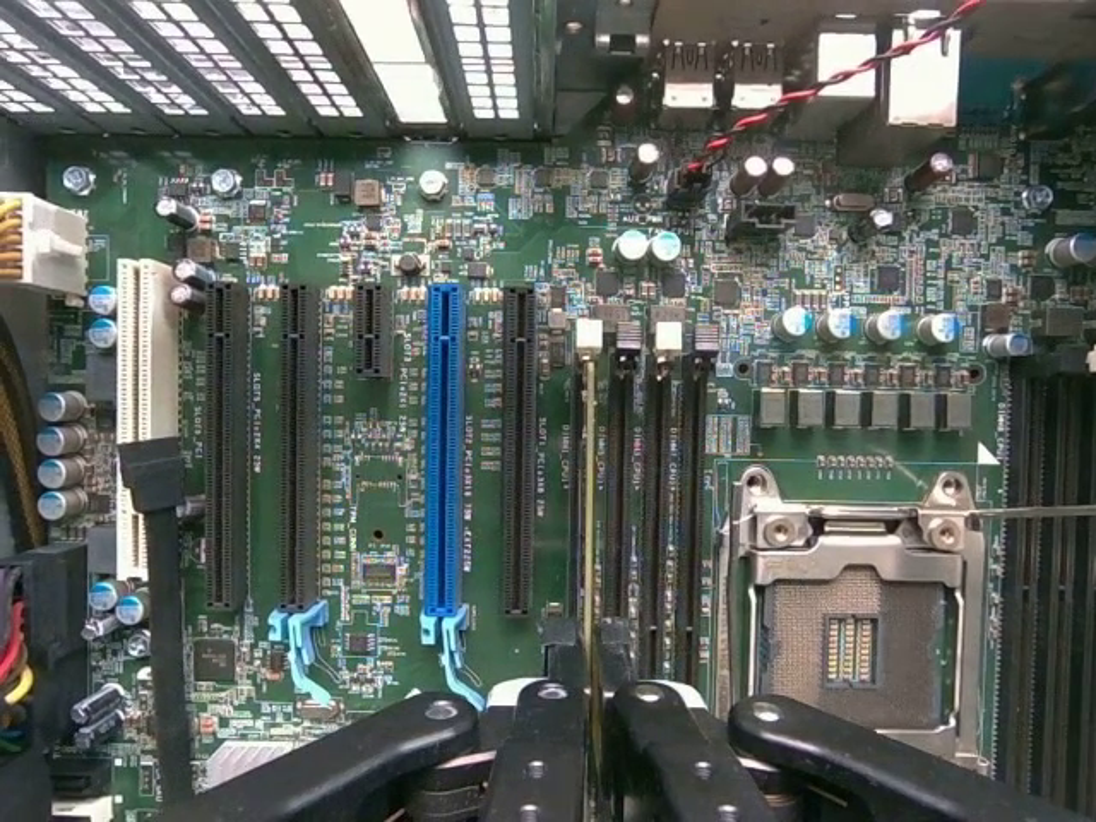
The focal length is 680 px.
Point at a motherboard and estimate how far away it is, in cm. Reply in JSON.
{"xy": [485, 393], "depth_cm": 19.1}
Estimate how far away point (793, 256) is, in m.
0.190
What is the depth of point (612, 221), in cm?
19.0
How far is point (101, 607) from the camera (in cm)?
18.5
